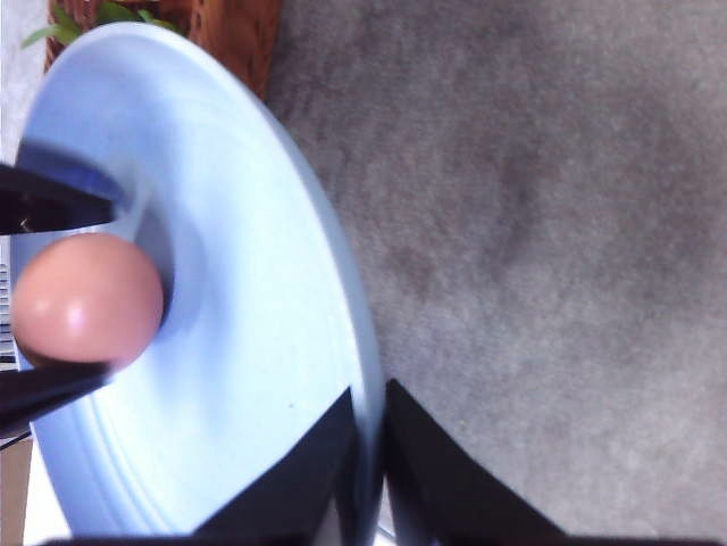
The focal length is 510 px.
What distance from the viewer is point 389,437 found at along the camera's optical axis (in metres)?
0.100

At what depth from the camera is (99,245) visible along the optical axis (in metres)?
0.174

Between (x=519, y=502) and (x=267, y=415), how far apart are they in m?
0.098

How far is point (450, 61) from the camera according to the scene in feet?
0.721

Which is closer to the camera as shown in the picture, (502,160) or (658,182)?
(658,182)

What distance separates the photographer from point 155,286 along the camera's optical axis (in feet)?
0.601

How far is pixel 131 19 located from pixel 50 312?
23.7cm

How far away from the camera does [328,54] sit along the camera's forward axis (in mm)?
265

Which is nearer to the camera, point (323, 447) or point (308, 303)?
point (323, 447)

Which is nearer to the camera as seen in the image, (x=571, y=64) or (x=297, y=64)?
(x=571, y=64)

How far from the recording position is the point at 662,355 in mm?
170

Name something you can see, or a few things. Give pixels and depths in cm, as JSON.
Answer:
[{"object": "plate", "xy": [251, 342], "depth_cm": 16.0}, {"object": "egg", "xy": [85, 298], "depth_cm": 16.4}]

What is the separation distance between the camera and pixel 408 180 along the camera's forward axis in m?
0.233

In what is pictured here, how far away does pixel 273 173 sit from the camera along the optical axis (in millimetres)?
136

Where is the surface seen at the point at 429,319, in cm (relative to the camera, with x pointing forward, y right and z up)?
(22.6, 2.5, -2.1)

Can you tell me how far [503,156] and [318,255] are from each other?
0.131 metres

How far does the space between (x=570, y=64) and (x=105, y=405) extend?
229 mm

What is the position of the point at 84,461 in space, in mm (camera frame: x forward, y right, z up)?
(209, -117, -77)
